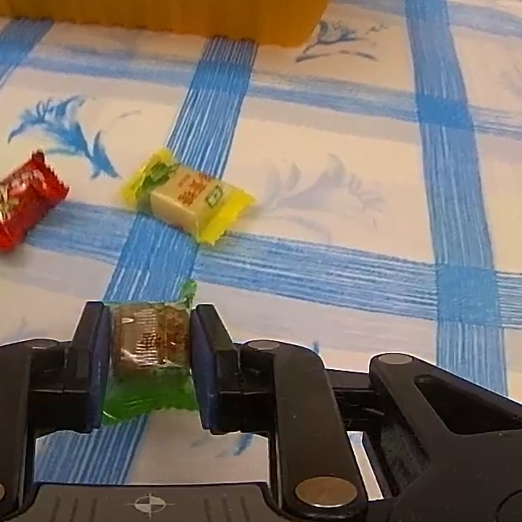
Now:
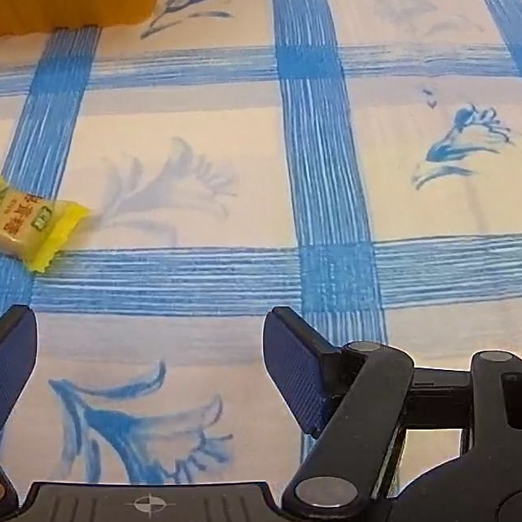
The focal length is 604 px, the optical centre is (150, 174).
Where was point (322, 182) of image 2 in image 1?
[455, 215]
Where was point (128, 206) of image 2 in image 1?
[287, 203]
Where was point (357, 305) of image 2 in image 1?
[482, 320]
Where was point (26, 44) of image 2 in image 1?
[186, 43]
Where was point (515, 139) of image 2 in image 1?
out of view
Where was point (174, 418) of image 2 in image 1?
hidden
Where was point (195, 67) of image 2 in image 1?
[346, 96]
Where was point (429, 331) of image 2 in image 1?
out of view
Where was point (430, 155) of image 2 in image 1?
out of view
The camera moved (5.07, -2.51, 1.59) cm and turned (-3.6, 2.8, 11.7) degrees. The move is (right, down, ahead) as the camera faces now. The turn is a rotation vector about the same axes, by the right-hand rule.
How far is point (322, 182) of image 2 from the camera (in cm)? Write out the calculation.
Same point in image 1: (455, 215)
Lens distortion: too large to triangulate
Depth ≈ 21.3 cm
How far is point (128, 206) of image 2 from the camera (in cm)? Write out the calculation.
Same point in image 1: (287, 203)
Lens distortion: small
Corrected for the turn = (287, 203) rotated by (3.6, -2.8, -11.7) degrees = (256, 140)
Parallax in x = 256 - 128 = 128 px
Pixels from centre = 256 - 150 = 106 px
Depth = (focal length × move right - pixels from centre × move ahead) / parallax = (604 × 5.07 - 106 × 1.59) / 128 = (3062.28 - 168.54) / 128 = 2893.74 / 128 = 22.6 cm
